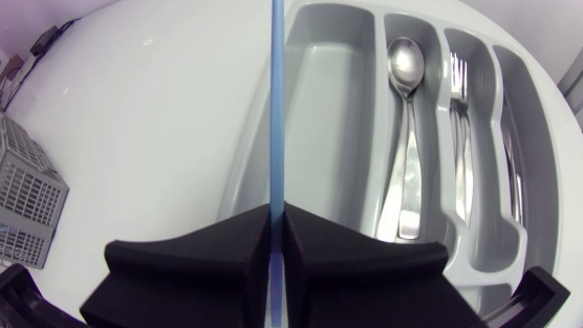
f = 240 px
How far from point (260, 112) is the drawer organizer at pixel (321, 127) in millimetres? Format: JSON

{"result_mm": 69}

Is the drawer organizer at pixel (321, 127) nearer the camera than point (414, 191), or is it the reverse? Format: JSON

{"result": "point (414, 191)"}

Which has the lower depth value, point (260, 112) or point (426, 135)? Format: JSON

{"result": "point (260, 112)"}

Between point (215, 33) and the spoon at pixel (407, 127), which is further from where the shot was taken? Format: JSON

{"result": "point (215, 33)"}

Estimate the camera's range to point (120, 300). I need it in millimetres. Format: JSON

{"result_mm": 33}

Point (342, 181) or point (251, 170): which one is nearer the camera? Format: JSON

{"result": "point (251, 170)"}

